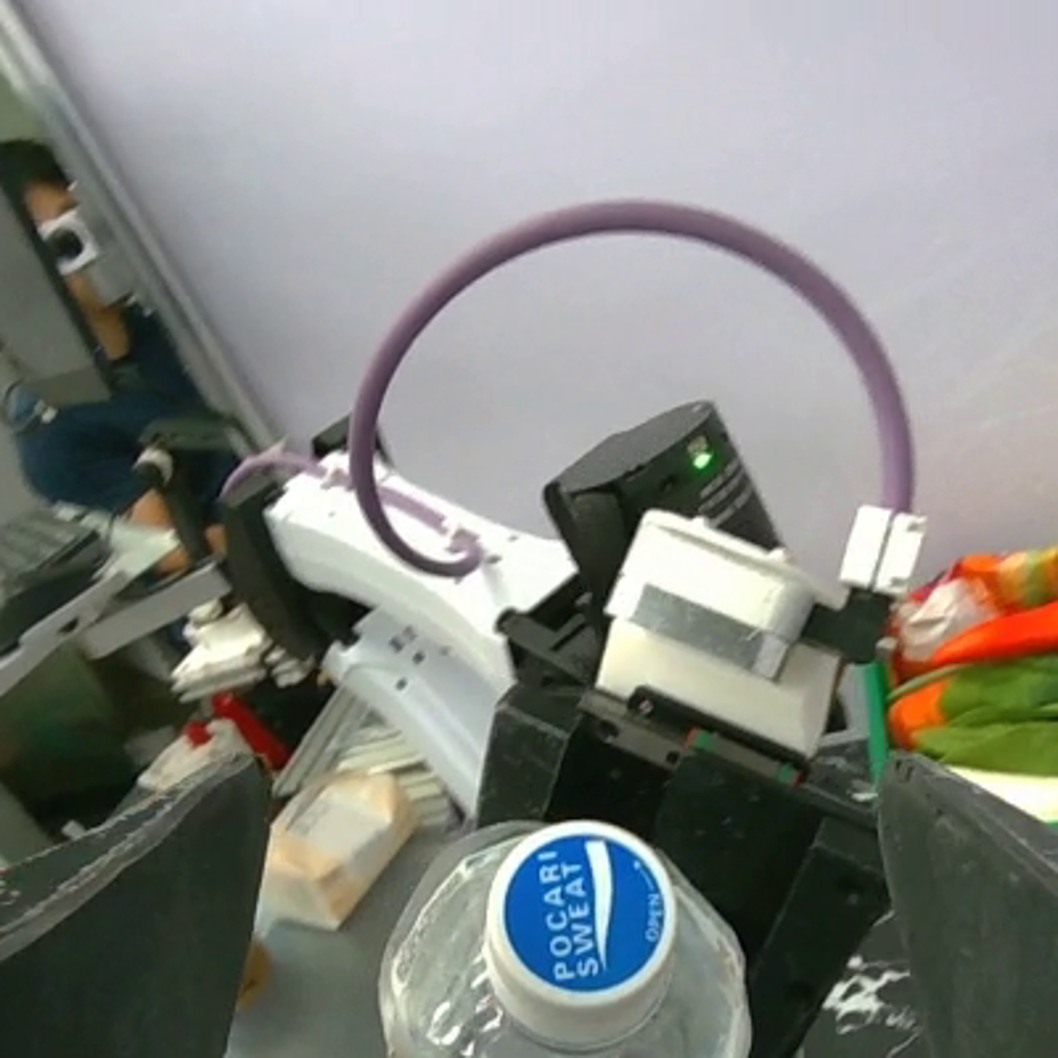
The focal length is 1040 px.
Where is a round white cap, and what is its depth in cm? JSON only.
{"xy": [577, 940], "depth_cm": 15.9}
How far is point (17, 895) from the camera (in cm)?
9.2
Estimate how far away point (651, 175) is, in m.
0.691
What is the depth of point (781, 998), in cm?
26.0
